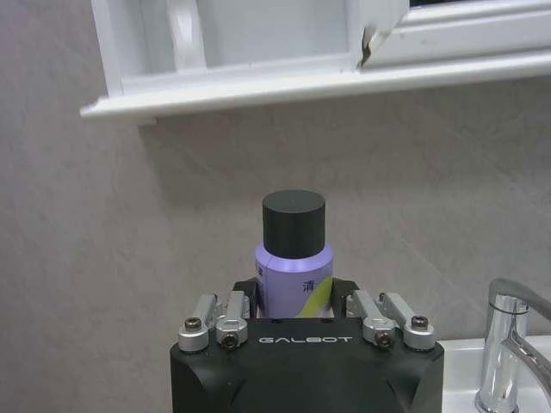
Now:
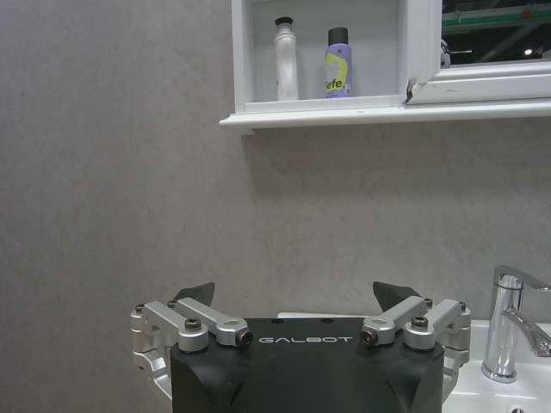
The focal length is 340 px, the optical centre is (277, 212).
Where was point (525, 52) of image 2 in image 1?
out of view
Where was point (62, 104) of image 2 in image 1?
out of view
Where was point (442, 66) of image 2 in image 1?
[411, 4]
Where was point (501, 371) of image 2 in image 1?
[499, 409]
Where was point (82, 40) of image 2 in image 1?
out of view
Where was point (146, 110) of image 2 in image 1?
out of view
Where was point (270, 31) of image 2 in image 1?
out of view
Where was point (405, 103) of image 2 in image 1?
[360, 65]
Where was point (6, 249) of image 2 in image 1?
out of view
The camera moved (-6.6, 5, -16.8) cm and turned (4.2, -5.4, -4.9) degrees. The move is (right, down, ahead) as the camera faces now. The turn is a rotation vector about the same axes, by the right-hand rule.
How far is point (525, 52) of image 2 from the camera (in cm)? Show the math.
Match in image 1: out of view, so can't triangulate
Depth ~ 53.8 cm
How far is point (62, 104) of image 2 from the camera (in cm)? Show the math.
Match in image 1: out of view, so can't triangulate
Depth ~ 68.4 cm
